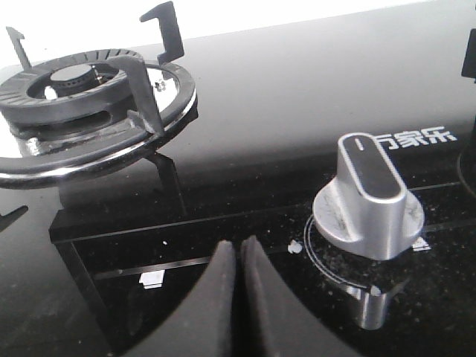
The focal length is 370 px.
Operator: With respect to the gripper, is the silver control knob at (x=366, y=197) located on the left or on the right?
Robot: right
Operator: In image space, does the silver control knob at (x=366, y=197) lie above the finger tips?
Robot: Yes.
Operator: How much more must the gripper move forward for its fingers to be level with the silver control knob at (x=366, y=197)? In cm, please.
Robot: Around 1.8 cm forward.
